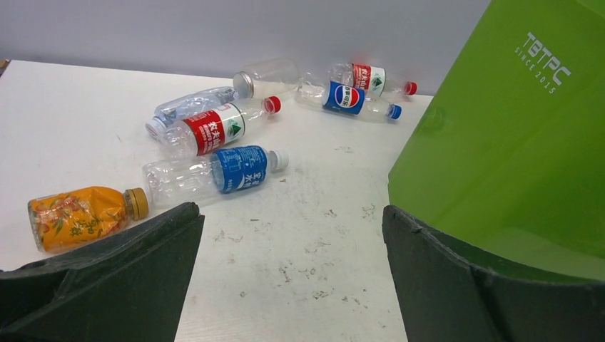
Say which is more distant from the camera: the surface at (147, 115) or the bin wall seen at (514, 142).
Of the surface at (147, 115) and the bin wall seen at (514, 142), the more remote from the camera is the surface at (147, 115).
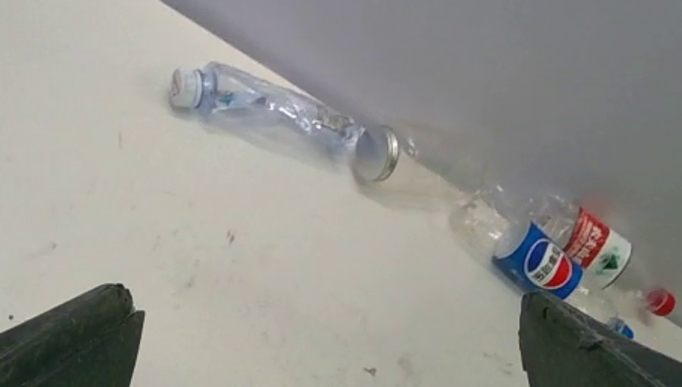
Say which is more distant from the camera: the surface at (601, 185) or the surface at (316, 178).
Of the surface at (601, 185) and the surface at (316, 178), the more remote from the camera is the surface at (601, 185).
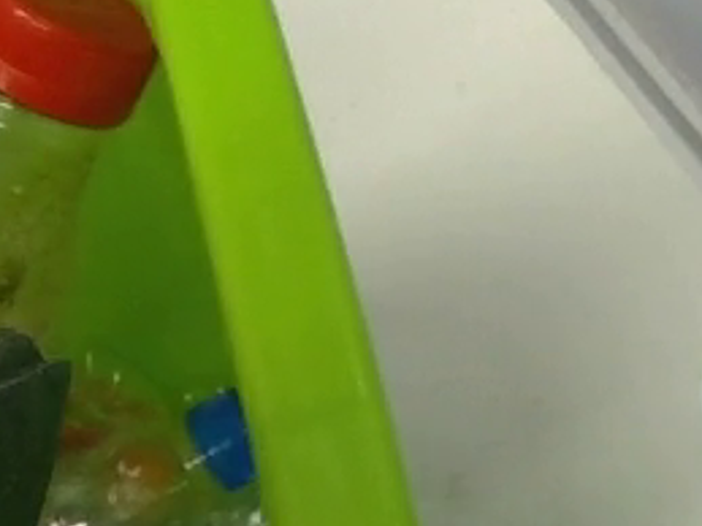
Say which is more distant from the camera: the surface at (405, 332) or the surface at (250, 74).
Of the surface at (405, 332) and the surface at (250, 74), the more remote from the camera is the surface at (405, 332).
